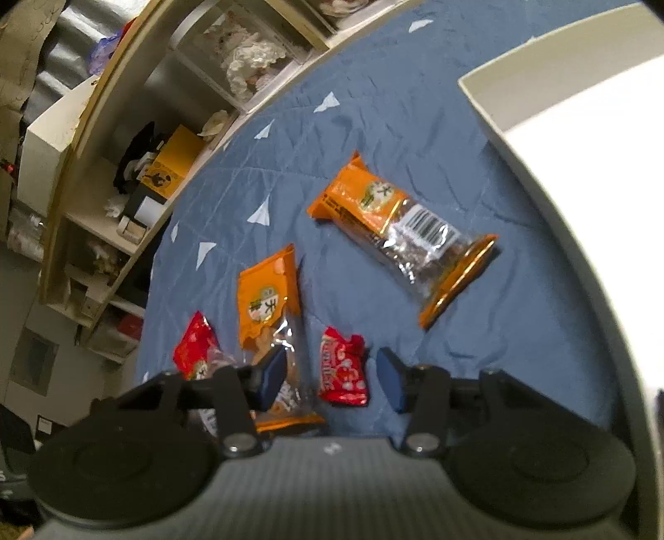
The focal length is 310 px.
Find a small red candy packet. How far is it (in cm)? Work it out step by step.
Position in the image: (342, 376)
Edges: (343, 404), (345, 339)
Apparent size = √((345 − 343)² + (404 − 339)²) = 65 px
True size ≈ 3.7 cm
Distance from the camera = focal length × true size ÷ apparent size = 310 × 3.7 ÷ 65 = 17.6 cm
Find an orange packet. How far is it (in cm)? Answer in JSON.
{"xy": [436, 259], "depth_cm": 14.8}
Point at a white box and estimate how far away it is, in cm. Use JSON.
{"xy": [543, 96], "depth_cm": 14.0}
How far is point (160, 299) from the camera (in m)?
0.39
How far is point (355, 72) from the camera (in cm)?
30.7
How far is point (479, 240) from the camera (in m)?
0.14
